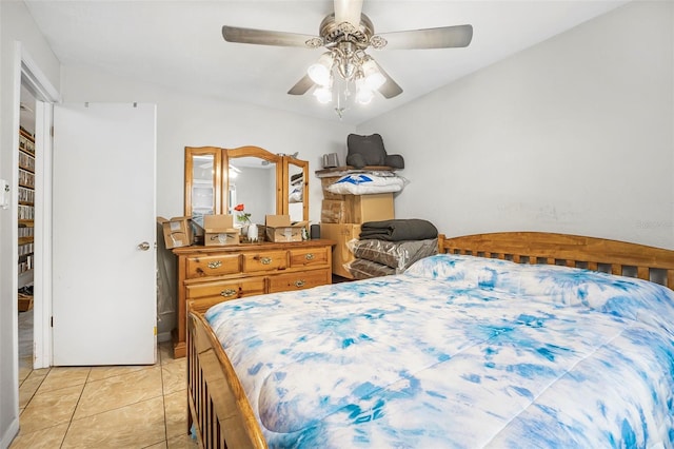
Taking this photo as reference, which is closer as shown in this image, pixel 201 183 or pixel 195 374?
pixel 195 374

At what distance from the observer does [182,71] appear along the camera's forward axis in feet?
8.20

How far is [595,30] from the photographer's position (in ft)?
6.11

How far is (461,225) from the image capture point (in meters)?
2.71

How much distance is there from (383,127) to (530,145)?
168cm

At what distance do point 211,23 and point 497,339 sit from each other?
236 cm

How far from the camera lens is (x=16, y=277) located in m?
1.65

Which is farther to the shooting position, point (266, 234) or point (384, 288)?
point (266, 234)

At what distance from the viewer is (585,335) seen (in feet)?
3.64

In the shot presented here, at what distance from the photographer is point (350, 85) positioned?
2.72 m

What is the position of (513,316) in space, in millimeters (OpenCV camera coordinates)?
(800, 418, 1351)

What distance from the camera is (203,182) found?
299 cm

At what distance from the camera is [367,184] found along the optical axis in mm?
3039

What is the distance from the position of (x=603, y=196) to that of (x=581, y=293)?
0.76 meters

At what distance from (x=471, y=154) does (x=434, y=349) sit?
2081 millimetres

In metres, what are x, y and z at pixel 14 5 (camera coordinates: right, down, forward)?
(-1.76, -1.19, 1.62)

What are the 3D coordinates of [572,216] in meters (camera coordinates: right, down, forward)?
(1.57, -0.05, 1.99)

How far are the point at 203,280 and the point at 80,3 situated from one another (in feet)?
6.49

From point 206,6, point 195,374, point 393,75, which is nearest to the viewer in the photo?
point 195,374

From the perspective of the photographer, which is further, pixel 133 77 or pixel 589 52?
pixel 133 77

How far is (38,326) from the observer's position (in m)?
2.24

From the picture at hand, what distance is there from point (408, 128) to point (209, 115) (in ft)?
6.80

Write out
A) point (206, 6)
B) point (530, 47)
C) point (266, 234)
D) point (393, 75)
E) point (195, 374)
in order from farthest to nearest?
point (266, 234) → point (393, 75) → point (530, 47) → point (206, 6) → point (195, 374)
